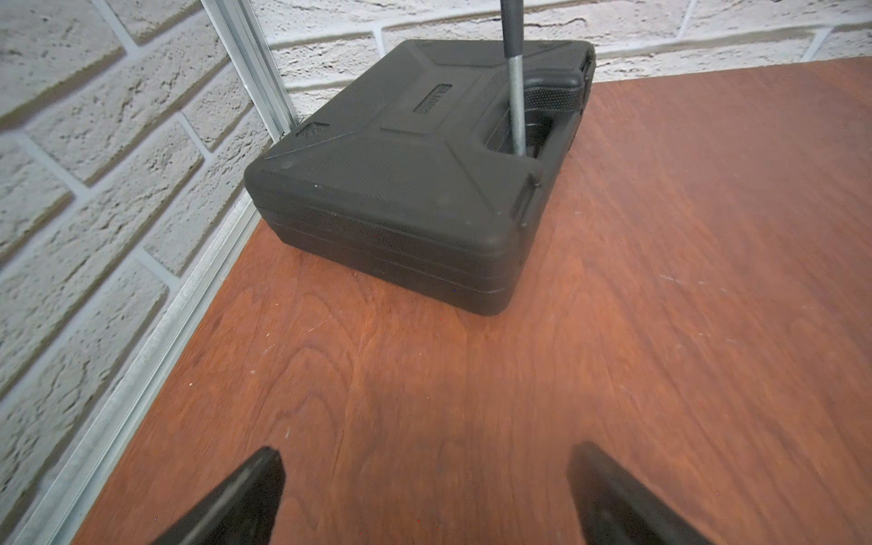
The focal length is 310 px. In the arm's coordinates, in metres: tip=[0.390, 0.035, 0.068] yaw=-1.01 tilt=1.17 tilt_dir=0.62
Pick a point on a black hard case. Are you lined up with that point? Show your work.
Black hard case: at (398, 188)
Going straight down, the gripper lands at: (449, 484)
Offset right in the image ~ -0.016 m
Offset up in the image ~ 0.121 m
Image right, in the arm's axes = (cos(yaw), sin(yaw)) = (cos(-1.01), sin(-1.01)) = (0.532, -0.847)
Image up, in the arm's axes = (-sin(yaw), cos(yaw)) = (0.847, 0.532)
Move = offset right * image right + offset up * image up = -0.016 * (0.532, -0.847) + 0.121 * (0.847, 0.532) = (0.094, 0.078) m
Target = tip + move = (0.390, 0.035) + (0.094, 0.078) = (0.484, 0.113) m
Length of the move = sqrt(0.094**2 + 0.078**2) = 0.122 m
Lined up (within 0.02 m)? 0.122 >= 0.02, so no
